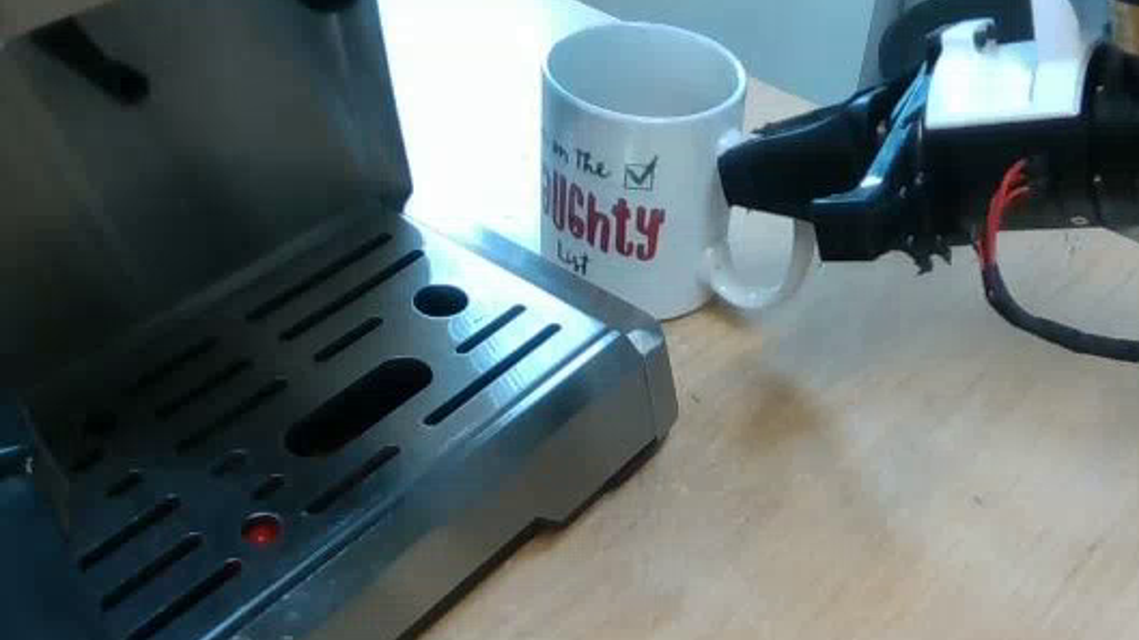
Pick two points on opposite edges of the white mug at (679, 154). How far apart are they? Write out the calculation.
True size ~ 11.7 cm
Endpoints: (679, 29), (679, 315)
Size in the image = 315 - 29 = 286 px
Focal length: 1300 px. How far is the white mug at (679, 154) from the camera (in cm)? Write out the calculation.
Distance from the camera = focal length * true size / size in the image = 1300 * 11.7 / 286 = 53.2 cm
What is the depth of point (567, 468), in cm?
43.7
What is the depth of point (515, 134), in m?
0.641
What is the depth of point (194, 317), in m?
0.434
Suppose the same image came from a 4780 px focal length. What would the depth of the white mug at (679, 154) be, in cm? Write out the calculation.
Distance from the camera = focal length * true size / size in the image = 4780 * 11.7 / 286 = 195.5 cm
